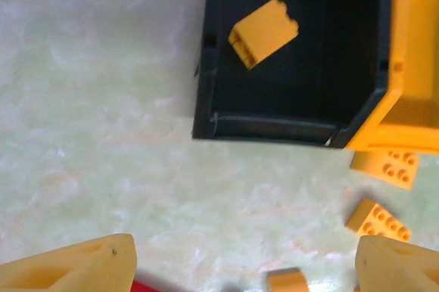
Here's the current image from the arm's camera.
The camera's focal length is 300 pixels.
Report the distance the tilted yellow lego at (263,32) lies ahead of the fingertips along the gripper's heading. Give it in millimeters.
157 mm

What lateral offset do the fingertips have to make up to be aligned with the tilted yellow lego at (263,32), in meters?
0.011 m right

